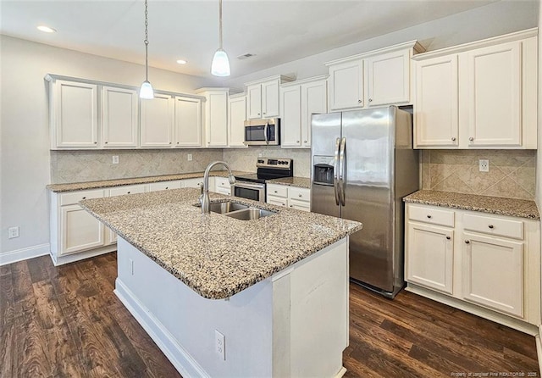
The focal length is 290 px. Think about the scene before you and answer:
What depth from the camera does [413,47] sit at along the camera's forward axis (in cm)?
273

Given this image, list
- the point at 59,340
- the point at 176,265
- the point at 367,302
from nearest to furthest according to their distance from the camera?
the point at 176,265 < the point at 59,340 < the point at 367,302

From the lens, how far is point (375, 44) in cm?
339

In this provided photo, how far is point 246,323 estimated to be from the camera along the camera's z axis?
132 centimetres

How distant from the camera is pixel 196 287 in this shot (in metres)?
0.96

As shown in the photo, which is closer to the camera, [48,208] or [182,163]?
[48,208]

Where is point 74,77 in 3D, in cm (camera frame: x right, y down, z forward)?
(-241, -137, 361)

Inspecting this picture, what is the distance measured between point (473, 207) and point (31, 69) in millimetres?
4885

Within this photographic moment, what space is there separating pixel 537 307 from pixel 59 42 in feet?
17.5

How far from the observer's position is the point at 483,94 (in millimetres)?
2387

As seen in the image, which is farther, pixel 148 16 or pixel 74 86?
pixel 74 86

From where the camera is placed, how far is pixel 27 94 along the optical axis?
351 centimetres

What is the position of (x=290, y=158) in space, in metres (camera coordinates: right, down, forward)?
(0.30, -0.45, 4.38)

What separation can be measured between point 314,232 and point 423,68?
6.90ft

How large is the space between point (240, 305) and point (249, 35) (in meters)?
2.99

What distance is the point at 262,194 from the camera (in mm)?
3936

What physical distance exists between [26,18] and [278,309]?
366 centimetres

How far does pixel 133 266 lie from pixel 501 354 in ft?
8.95

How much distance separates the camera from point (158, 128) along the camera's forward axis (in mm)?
4398

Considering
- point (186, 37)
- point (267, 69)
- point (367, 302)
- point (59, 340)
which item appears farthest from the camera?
point (267, 69)

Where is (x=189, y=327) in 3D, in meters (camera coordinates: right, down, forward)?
(-0.49, 0.83, 1.75)

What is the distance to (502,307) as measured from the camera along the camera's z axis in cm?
220
